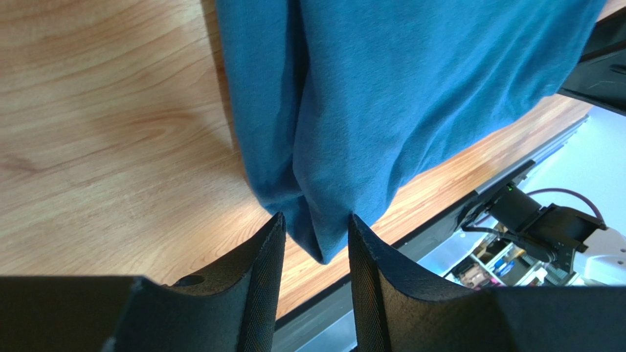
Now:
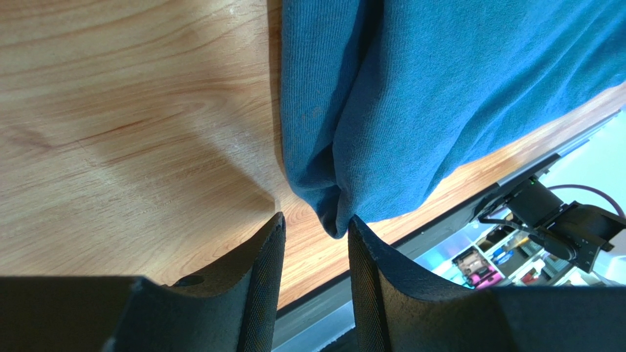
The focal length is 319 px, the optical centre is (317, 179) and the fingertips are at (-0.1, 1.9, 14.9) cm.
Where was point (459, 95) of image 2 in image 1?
[390, 106]
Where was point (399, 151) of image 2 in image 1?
[351, 161]
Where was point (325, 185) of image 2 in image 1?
[288, 197]
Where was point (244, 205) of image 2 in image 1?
[214, 218]
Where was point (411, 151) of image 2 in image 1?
[362, 160]
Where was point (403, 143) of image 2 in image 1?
[353, 153]
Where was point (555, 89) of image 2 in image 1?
[497, 98]
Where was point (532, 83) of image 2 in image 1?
[471, 94]
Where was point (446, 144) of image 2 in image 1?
[392, 150]
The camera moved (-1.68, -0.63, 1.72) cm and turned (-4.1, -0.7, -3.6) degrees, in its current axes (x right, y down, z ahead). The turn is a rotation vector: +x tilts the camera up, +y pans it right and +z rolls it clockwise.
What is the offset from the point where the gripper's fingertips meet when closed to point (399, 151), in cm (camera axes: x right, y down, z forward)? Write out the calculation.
Match in image 1: (351, 161)
Lens distortion: small
With the camera's turn undone = (351, 161) rotated by (4.1, 0.7, 3.6) degrees = (357, 140)
Parallax in x = 357 - 399 = -42 px
Pixels from centre = 357 - 317 = 40 px
Depth = (focal length · move right - pixels from centre · move ahead) / parallax = (319 · (-1.68) - 40 · 1.72) / (-42) = (-535.92 - 68.8) / (-42) = -604.72 / (-42) = 14.4 cm
Right of the camera = (x - centre x) · depth / focal length = (399 - 317) · 14.4 / 319 = 3.7 cm
Down from the camera = (y - centre y) · depth / focal length = (151 - 179) · 14.4 / 319 = -1.3 cm
From the fingertips = (right, down, depth) - fingertips = (3.7, -1.3, 14.4) - (-0.1, 1.9, 14.9) = (3.8, -3.2, -0.5) cm
Would closing now pinch that exact spot? no
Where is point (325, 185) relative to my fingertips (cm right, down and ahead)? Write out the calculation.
Match in image 1: (288, 197)
Lens distortion: small
With the camera's turn undone = (288, 197) rotated by (4.1, 0.7, 3.6) degrees = (292, 172)
Parallax in x = 292 - 325 = -33 px
Pixels from centre = 292 - 317 = -25 px
Depth = (focal length · move right - pixels from centre · move ahead) / parallax = (319 · (-1.68) - (-25) · 1.72) / (-33) = (-535.92 - (-43)) / (-33) = -492.92 / (-33) = 14.9 cm
Right of the camera = (x - centre x) · depth / focal length = (325 - 317) · 14.9 / 319 = 0.4 cm
Down from the camera = (y - centre y) · depth / focal length = (185 - 179) · 14.9 / 319 = 0.3 cm
From the fingertips = (right, down, depth) - fingertips = (0.4, 0.3, 14.9) - (-0.1, 1.9, 14.9) = (0.5, -1.6, 0.0) cm
Would closing now pinch that exact spot? maybe
